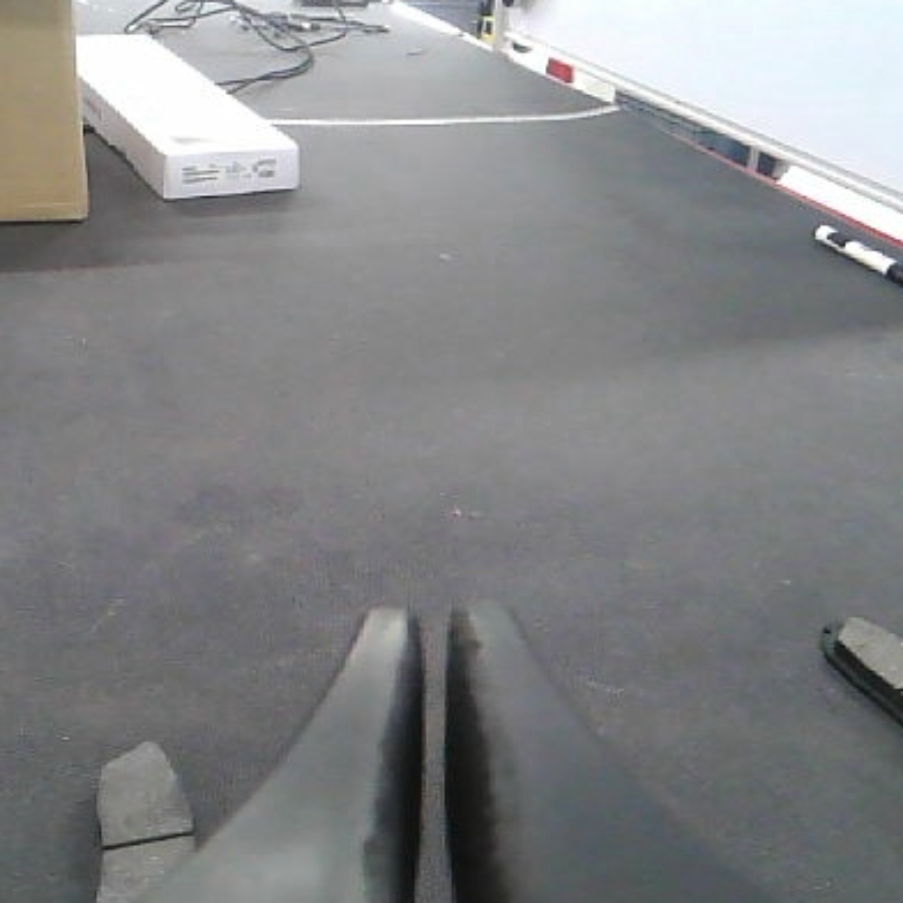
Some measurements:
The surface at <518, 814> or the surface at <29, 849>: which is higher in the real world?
the surface at <518, 814>

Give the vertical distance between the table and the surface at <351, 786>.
28.5 cm

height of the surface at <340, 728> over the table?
28.2 cm

